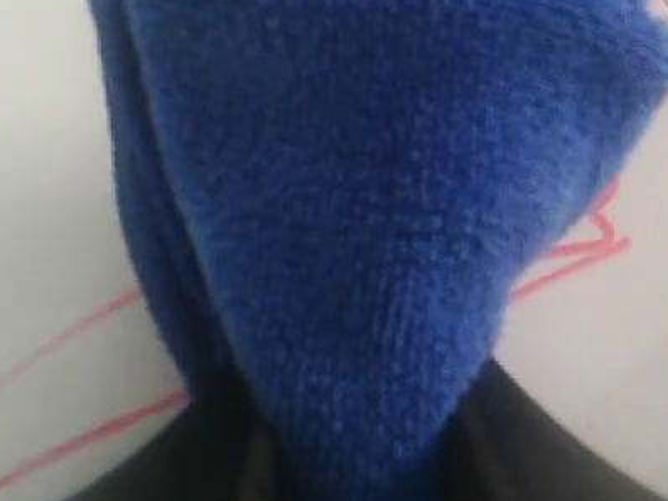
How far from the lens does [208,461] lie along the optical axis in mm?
77

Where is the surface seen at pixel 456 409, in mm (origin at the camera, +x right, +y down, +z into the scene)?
(13, 17, 89)

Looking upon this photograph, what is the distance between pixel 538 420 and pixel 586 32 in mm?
40

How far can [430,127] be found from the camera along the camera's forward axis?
8.1 centimetres

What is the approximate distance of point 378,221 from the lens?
0.275 ft

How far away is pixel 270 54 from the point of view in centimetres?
7.9

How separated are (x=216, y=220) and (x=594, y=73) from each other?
4.2 cm

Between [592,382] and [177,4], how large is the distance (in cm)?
12.0

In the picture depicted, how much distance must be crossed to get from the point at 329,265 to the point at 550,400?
0.309 ft

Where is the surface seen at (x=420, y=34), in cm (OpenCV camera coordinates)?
(0.8, -2.1, 7.8)

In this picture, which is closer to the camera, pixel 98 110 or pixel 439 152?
pixel 439 152

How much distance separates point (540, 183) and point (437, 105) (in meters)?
0.015

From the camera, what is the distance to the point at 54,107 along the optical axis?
14.6 cm

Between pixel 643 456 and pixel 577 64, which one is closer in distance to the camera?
pixel 577 64

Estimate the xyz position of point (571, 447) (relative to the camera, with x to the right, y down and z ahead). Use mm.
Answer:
(23, 19, 81)

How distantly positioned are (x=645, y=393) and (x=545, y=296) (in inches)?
1.13

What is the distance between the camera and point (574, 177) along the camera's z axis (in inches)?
3.52

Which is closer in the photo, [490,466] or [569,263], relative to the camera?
[490,466]

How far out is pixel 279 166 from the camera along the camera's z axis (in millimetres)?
84

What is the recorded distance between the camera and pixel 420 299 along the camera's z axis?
3.40 inches

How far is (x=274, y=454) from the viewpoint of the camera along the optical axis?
0.085 meters
